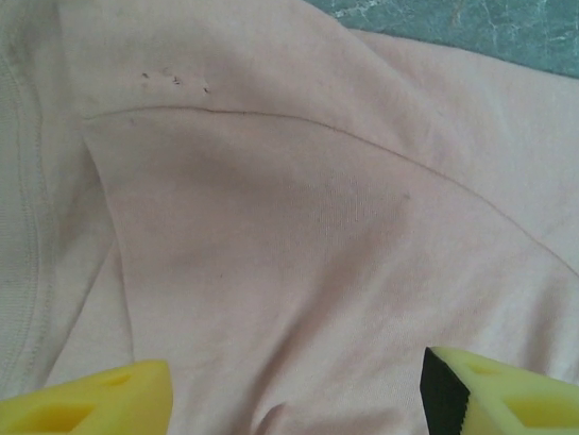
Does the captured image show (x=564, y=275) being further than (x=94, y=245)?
Yes

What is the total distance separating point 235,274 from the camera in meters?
0.168

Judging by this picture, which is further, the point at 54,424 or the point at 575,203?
the point at 575,203

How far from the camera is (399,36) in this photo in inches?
7.10

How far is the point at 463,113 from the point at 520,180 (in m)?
0.040

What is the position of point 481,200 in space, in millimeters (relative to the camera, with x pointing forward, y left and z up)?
(184, -85, 8)

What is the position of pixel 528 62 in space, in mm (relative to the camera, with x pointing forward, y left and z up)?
(189, -110, 71)

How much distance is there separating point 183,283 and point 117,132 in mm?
65

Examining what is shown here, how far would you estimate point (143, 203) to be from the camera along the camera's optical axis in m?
0.164

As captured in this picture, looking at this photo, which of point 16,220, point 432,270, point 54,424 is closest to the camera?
point 54,424

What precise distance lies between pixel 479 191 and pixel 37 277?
0.185 m

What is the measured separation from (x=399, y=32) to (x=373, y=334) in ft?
0.428

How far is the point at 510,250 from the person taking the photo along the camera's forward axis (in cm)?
18.5

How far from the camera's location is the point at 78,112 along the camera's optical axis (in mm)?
161

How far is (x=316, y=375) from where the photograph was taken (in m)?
0.172

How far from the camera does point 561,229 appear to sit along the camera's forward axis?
0.622 feet

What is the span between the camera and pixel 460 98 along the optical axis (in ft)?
0.603

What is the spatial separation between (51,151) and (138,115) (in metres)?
0.036

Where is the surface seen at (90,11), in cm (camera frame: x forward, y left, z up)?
(16.2, 7.8, 8.1)

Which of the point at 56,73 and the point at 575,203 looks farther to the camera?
the point at 575,203

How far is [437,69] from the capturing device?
182 mm

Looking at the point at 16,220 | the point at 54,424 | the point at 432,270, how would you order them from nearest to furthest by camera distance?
the point at 54,424, the point at 16,220, the point at 432,270

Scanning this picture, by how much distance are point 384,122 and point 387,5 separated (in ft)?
0.169
